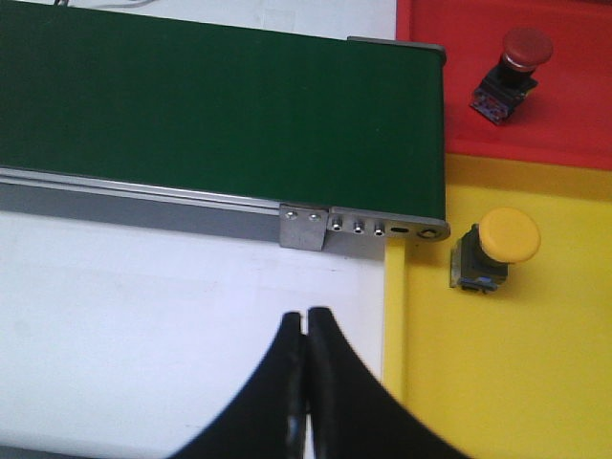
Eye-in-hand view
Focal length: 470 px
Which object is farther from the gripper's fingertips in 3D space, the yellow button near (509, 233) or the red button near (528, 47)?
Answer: the red button
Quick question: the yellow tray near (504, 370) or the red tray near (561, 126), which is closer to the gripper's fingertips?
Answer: the yellow tray
